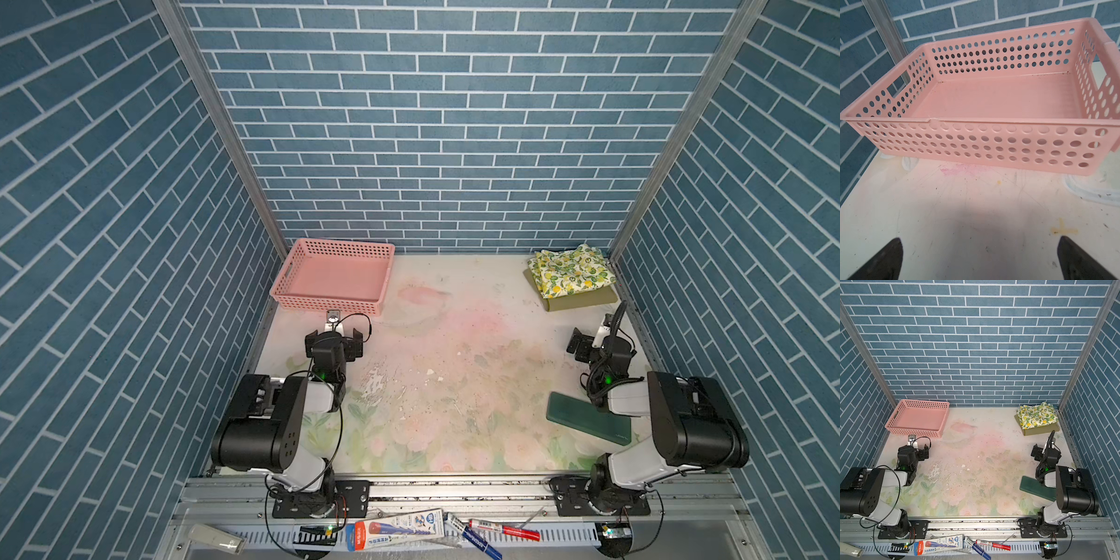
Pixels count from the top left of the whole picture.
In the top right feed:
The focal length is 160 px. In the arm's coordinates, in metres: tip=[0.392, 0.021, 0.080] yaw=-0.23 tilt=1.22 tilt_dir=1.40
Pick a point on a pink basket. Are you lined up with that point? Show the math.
Pink basket: at (1003, 121)
Going straight down, the gripper lands at: (990, 265)
Offset right in the picture ~ 0.026 m
Offset up in the picture ~ 0.090 m
Picture right, in the arm's axes = (cos(yaw), sin(yaw)) = (cos(-0.23), sin(-0.23)) = (0.974, -0.228)
Picture up, in the arm's axes = (-sin(yaw), cos(yaw)) = (0.228, 0.974)
Move = offset right * picture right + offset up * picture up = 0.026 * (0.974, -0.228) + 0.090 * (0.228, 0.974) = (0.046, 0.082) m
New position = tip + move = (0.392, 0.021) + (0.046, 0.082) = (0.438, 0.103) m
Length of the move = sqrt(0.046**2 + 0.082**2) = 0.094 m
Lined up (within 0.02 m)? 0.094 >= 0.02, so no
